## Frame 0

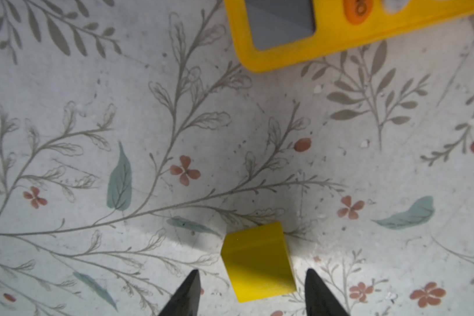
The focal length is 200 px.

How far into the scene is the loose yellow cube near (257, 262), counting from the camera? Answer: 9.2 cm.
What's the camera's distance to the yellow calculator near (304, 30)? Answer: 6.4 cm.
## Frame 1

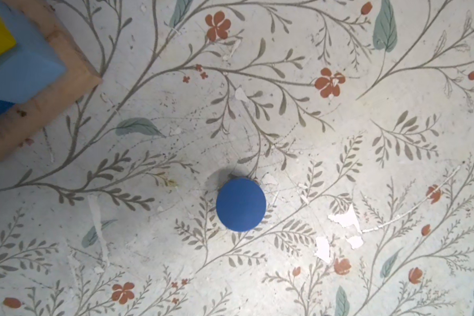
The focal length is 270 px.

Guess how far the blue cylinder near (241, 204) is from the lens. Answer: 15.8 cm.
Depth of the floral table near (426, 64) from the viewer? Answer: 18.0 cm.
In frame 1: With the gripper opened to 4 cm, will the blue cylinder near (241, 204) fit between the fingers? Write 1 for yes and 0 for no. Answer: 1
